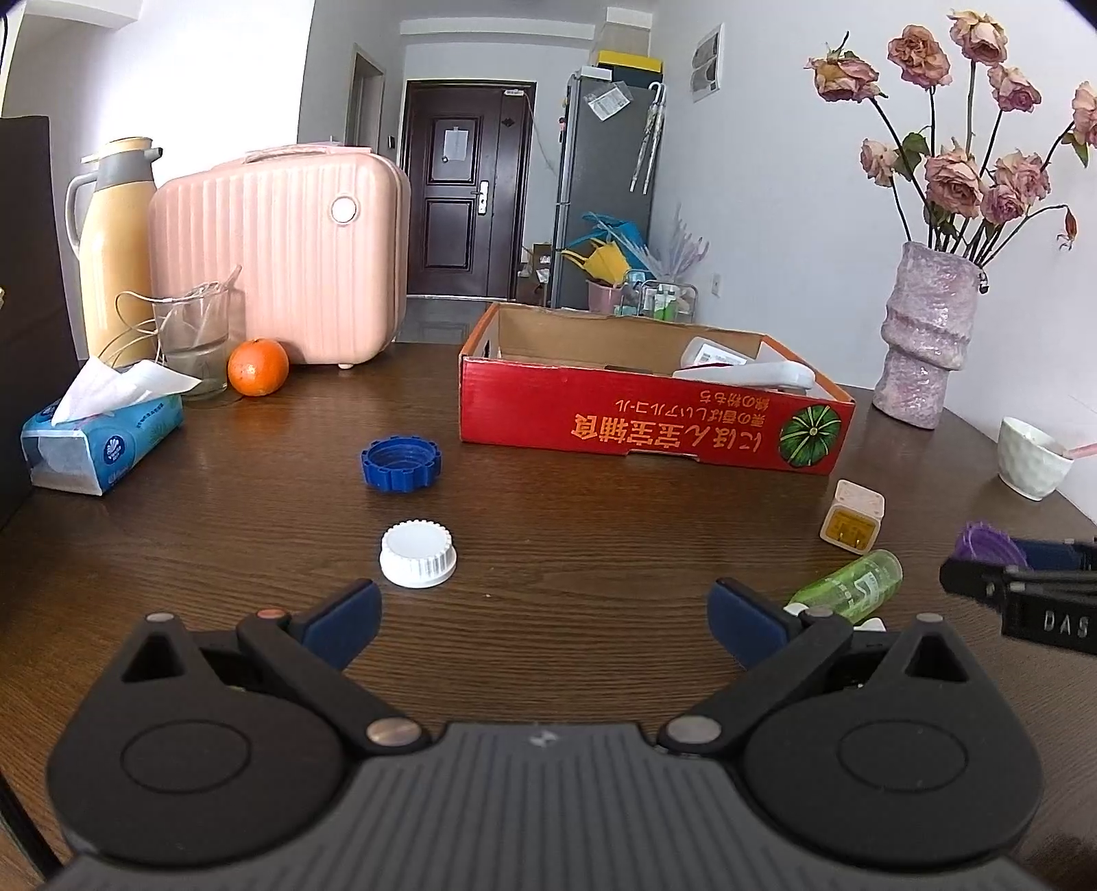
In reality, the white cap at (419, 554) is 4.0cm wide.
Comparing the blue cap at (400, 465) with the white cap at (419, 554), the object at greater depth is the blue cap.
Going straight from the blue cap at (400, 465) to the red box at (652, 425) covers 18.5cm.
